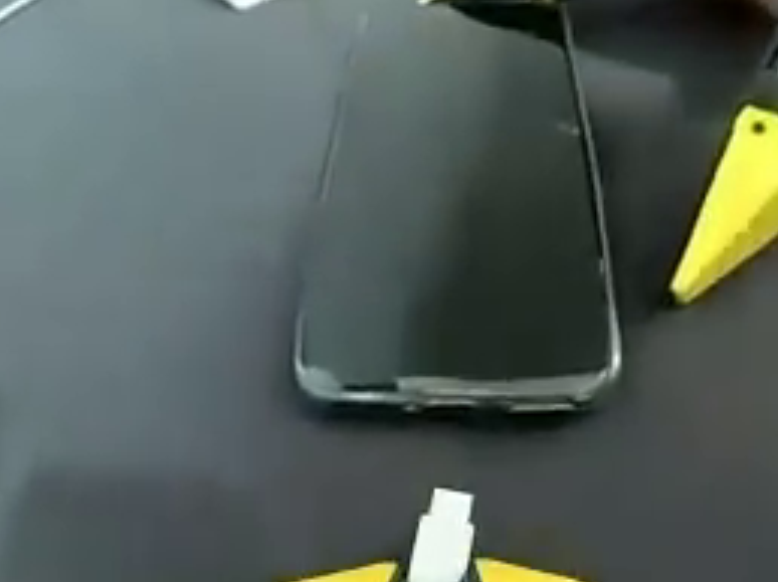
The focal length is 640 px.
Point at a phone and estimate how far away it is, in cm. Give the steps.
Position in the image: (459, 251)
Opposite edges: (319, 205), (602, 213)
Span in the image = sqrt((602 - 319)^2 + (213 - 205)^2) = 283 px
Actual span ≈ 7.6 cm
Depth = focal length * actual span / span in the image = 640 * 7.6 / 283 = 17.2 cm
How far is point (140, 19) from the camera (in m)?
0.266
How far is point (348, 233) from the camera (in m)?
0.167
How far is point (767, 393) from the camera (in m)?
0.137
